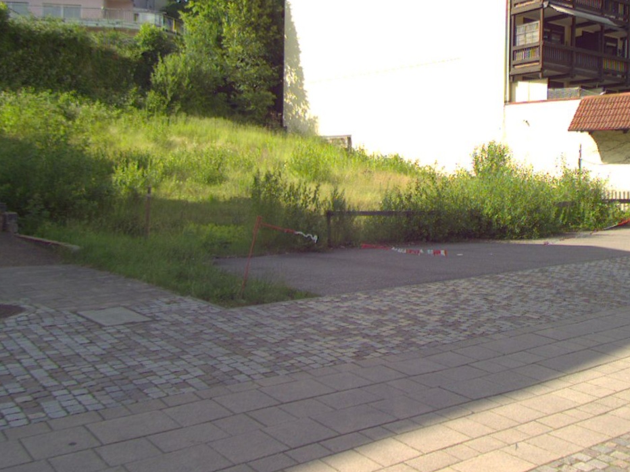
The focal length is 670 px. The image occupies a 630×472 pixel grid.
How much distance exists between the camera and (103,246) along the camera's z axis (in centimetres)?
1071

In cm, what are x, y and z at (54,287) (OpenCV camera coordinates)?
(-318, 59, 854)

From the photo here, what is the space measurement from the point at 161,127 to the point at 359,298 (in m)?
23.9

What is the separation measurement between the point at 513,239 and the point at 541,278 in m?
6.96

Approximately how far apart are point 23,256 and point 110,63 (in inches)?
1240

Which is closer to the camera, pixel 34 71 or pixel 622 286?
pixel 622 286

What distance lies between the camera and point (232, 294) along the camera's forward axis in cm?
806

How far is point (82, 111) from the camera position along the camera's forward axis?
3172 cm

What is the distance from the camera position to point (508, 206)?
1706cm

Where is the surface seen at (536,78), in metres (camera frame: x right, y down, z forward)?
(10.04, -6.86, 29.44)

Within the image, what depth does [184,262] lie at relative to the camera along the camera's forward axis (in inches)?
402

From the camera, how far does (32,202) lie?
1520 cm

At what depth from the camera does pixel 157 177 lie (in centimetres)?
2111

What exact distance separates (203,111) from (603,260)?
3306 cm

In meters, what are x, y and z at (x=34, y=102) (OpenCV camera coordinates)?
(-12.01, -5.54, 29.39)

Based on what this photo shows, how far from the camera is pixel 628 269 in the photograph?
10.9 m

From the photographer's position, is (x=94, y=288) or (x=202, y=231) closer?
(x=94, y=288)

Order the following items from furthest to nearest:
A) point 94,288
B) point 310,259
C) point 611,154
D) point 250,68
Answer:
point 250,68, point 611,154, point 310,259, point 94,288

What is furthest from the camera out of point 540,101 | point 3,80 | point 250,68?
point 250,68

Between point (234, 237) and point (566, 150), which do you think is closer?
point (234, 237)

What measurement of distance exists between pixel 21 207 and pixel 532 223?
1212 cm

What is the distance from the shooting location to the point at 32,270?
9.70 meters

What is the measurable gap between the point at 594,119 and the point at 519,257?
1646 centimetres
